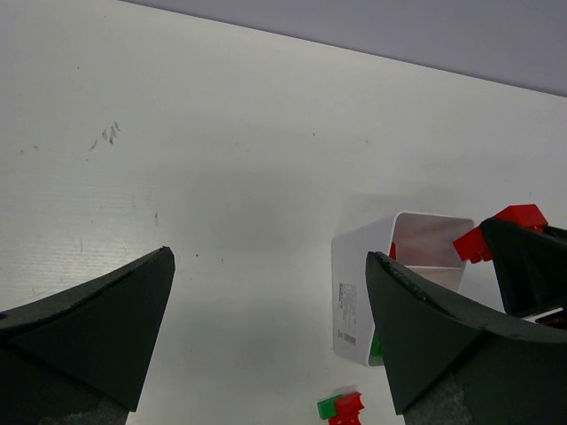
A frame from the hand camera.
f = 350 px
- side offset the green brick @ (325, 406): right by 0.054 meters
- the green brick @ (325, 406) observed depth: 0.380 meters
